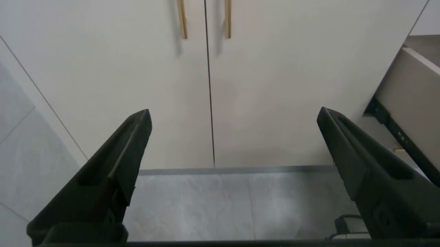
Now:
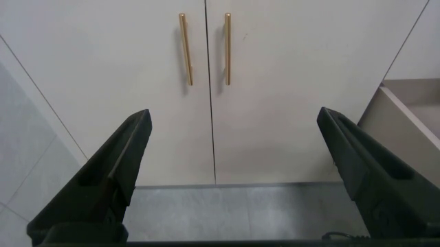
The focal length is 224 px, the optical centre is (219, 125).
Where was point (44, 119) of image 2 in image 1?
[18, 86]
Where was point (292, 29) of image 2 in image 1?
out of view
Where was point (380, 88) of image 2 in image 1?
[402, 49]
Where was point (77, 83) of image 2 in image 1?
[52, 39]
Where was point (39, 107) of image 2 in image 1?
[11, 71]
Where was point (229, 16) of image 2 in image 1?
out of view
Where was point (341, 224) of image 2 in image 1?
[351, 211]
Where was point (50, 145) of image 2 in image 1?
[26, 117]
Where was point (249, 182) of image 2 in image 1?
[251, 165]
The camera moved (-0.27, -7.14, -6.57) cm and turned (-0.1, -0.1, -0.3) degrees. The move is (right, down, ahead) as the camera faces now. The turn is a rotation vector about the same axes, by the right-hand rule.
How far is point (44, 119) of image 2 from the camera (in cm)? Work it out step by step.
Same point in image 1: (18, 86)
Lens distortion: small
Without the rotation = (18, 86) rotated by (0.1, 0.1, 0.3) degrees = (19, 85)
Parallax in y = 85 − 119 = -34 px
Pixels from centre = 85 − 125 = -40 px
Depth = (focal length × move down − pixels from centre × move ahead) / parallax = (224 × (-7.14) − (-40) × (-6.57)) / (-34) = (-1599.36 − 262.8) / (-34) = -1862.16 / (-34) = 54.8 cm
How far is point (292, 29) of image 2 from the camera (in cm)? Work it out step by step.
Same point in image 1: out of view, so can't triangulate
Depth ≈ 40.4 cm
